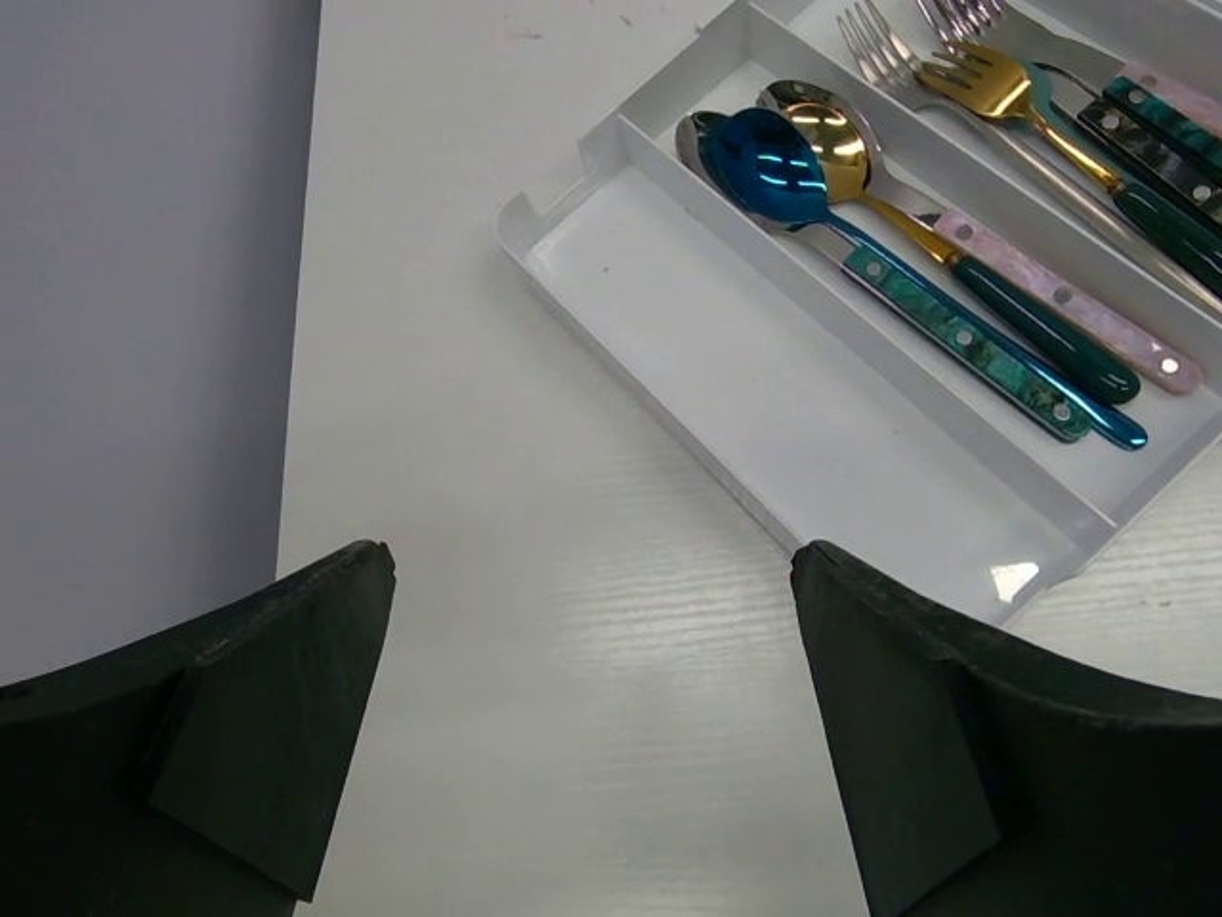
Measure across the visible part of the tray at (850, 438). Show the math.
True size ~ 26.6 cm
Edges: (650, 80), (1110, 541)
Apparent size = sqrt((1110 - 650)**2 + (541 - 80)**2) = 651 px
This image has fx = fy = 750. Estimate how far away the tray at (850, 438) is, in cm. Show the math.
Depth = focal length * true size / apparent size = 750 * 26.6 / 651 = 30.6 cm
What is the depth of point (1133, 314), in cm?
28.6
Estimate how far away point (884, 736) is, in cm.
9.9
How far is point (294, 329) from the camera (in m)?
0.376
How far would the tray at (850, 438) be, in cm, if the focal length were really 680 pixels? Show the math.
Depth = focal length * true size / apparent size = 680 * 26.6 / 651 = 27.8 cm
